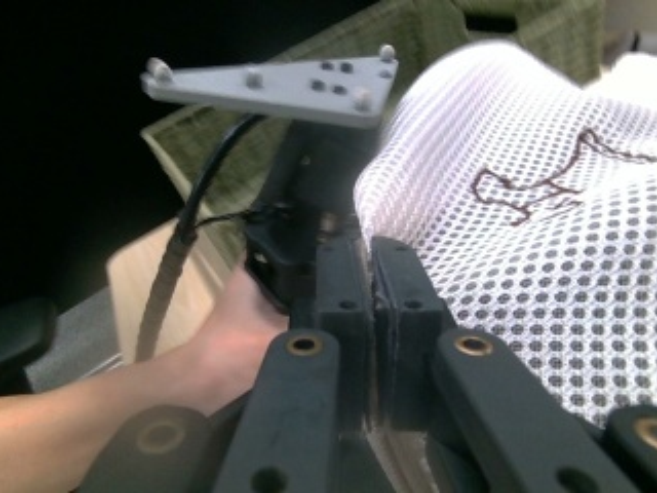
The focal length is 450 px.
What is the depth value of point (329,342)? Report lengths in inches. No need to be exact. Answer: 3
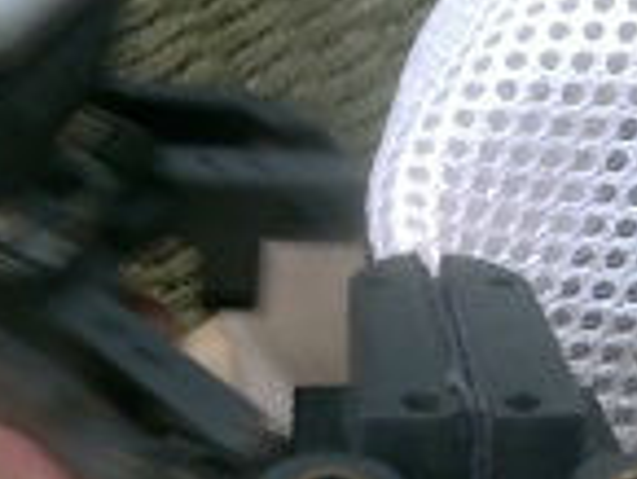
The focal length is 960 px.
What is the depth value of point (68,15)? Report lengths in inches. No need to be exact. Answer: 6
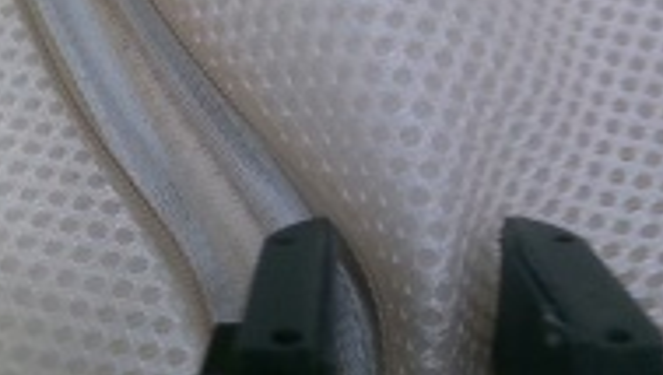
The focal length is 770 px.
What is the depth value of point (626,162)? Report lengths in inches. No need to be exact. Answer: 4
